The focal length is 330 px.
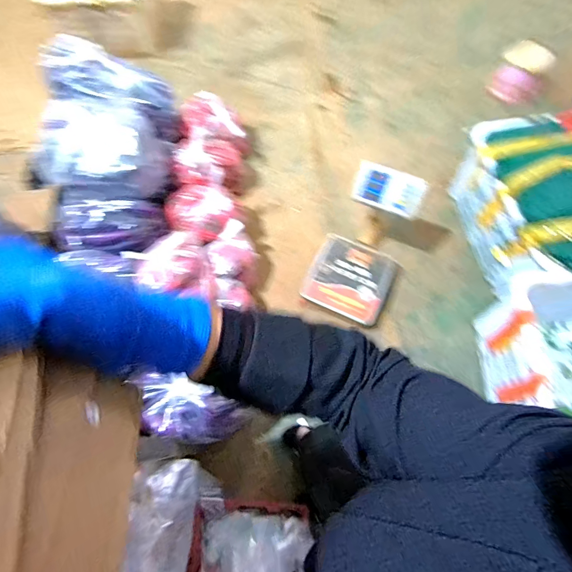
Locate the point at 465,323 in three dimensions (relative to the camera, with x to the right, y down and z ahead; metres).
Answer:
(0.709, 0.147, 1.360)

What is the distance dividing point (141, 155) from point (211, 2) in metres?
1.577

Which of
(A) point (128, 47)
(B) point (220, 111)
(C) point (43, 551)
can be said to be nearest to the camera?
(C) point (43, 551)

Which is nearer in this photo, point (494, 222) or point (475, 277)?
point (494, 222)

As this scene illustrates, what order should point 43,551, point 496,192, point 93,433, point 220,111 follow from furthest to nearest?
point 220,111, point 496,192, point 93,433, point 43,551

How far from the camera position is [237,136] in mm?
1568

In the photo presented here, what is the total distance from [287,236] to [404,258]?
509mm

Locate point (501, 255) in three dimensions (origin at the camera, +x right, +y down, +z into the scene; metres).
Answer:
(0.798, -0.116, 1.275)

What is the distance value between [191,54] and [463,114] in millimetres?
1648

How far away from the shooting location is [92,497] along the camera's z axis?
0.582ft

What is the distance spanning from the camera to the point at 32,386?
146 mm

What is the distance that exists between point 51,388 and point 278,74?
7.453 ft

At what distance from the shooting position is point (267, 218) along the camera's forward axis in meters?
1.519

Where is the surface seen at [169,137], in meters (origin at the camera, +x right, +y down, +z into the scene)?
(-0.504, -0.640, 1.404)

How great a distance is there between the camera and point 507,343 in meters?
1.110

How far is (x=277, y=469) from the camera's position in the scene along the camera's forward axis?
1067mm

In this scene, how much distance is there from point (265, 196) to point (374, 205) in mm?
622

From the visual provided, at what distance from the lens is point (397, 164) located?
5.591 ft

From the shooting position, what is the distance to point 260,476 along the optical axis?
3.483ft

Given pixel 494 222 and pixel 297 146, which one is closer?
pixel 494 222

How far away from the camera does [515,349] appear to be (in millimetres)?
1032

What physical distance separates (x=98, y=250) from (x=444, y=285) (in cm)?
140.3

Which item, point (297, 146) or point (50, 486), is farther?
point (297, 146)
